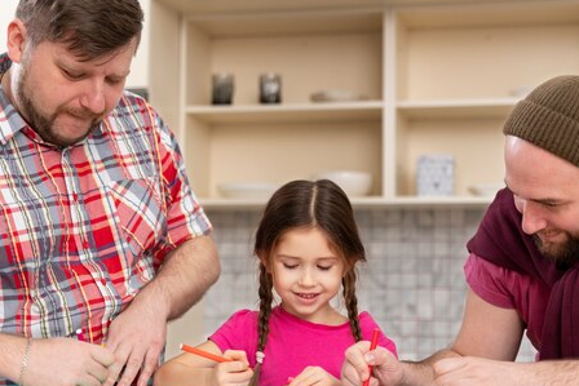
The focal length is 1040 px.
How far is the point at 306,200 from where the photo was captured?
7.08 ft

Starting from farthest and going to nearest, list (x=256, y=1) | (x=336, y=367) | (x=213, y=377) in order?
(x=256, y=1) → (x=336, y=367) → (x=213, y=377)

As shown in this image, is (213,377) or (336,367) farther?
(336,367)

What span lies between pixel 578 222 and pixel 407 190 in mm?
2073

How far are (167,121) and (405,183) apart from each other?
901 mm

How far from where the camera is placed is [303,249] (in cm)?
210

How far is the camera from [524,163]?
174 cm

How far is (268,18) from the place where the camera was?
150 inches

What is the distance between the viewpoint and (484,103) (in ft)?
11.6

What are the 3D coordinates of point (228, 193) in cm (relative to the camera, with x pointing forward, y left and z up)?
(378, 22, 0)

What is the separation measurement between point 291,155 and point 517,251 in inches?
84.5

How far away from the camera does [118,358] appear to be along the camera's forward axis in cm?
176

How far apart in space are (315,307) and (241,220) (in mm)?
1930

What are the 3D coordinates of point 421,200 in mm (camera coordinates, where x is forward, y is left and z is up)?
(3563, -456, -27)

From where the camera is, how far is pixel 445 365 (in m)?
1.54

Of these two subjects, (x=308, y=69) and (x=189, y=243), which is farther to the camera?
(x=308, y=69)

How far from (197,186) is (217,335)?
1812mm

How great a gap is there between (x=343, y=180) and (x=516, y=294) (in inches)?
66.4

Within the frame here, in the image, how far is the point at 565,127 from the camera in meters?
1.72

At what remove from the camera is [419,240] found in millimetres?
3879

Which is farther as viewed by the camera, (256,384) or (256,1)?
(256,1)

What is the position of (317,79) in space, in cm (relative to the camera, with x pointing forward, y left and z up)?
(402, -11, 44)

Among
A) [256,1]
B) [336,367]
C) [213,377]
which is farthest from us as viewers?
[256,1]
